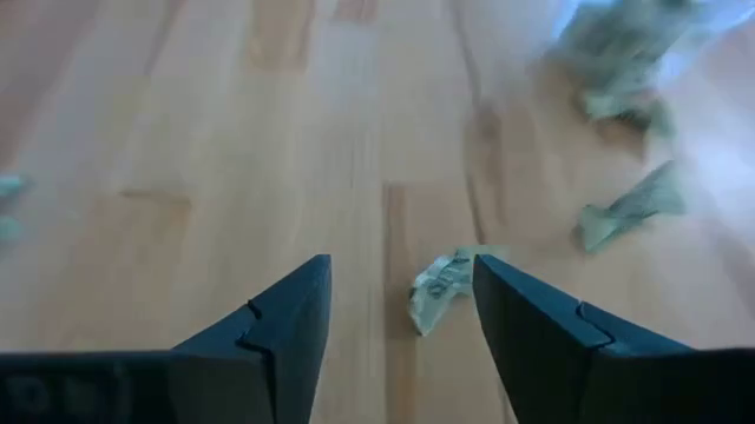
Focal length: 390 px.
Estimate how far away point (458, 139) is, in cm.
21.0
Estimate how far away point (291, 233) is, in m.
0.17
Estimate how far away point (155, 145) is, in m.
0.19
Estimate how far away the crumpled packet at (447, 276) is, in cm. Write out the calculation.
Physical span ≈ 1.9 cm
Edge pixels: (433, 261), (464, 294)
Apparent span = √((464 − 433)² + (294 − 261)²) = 45 px
Depth = focal length × physical span ÷ apparent span = 390 × 1.9 ÷ 45 = 16.5 cm
